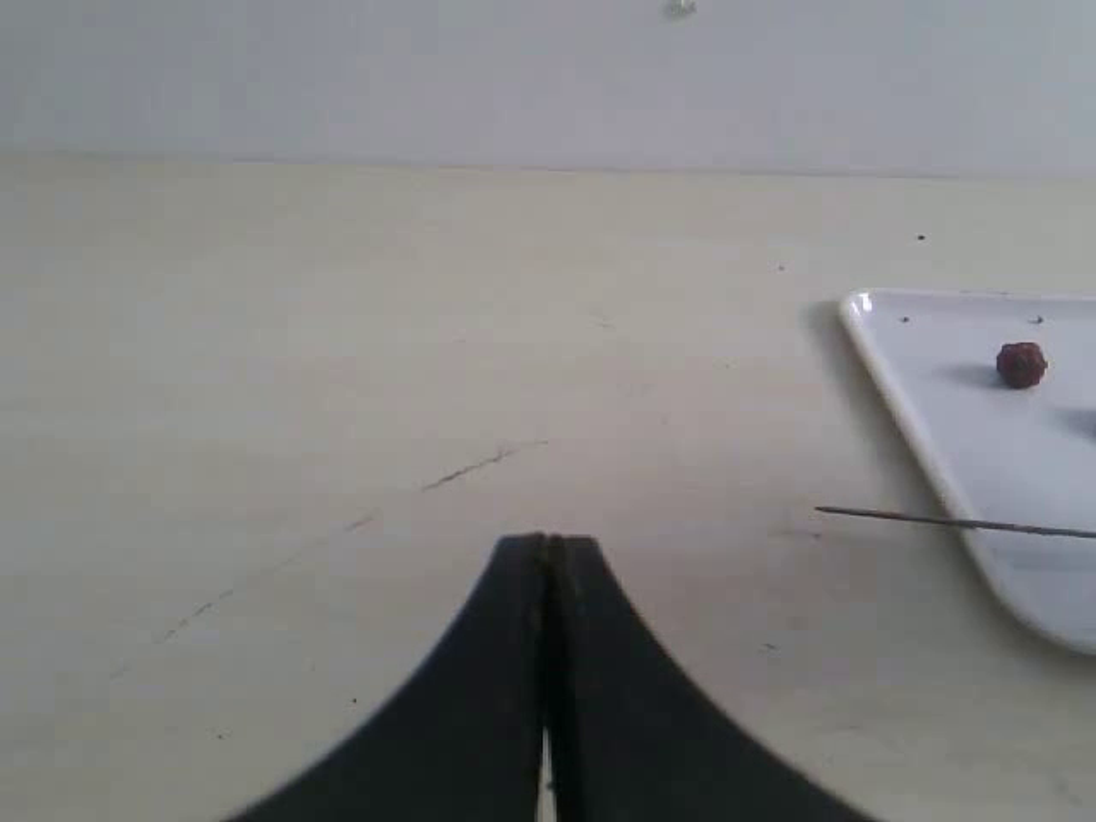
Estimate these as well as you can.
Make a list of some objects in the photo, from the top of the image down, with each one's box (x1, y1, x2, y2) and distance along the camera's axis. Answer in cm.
white tray: [841, 289, 1096, 654]; 40.9 cm
dark red berry: [997, 342, 1048, 389]; 44.7 cm

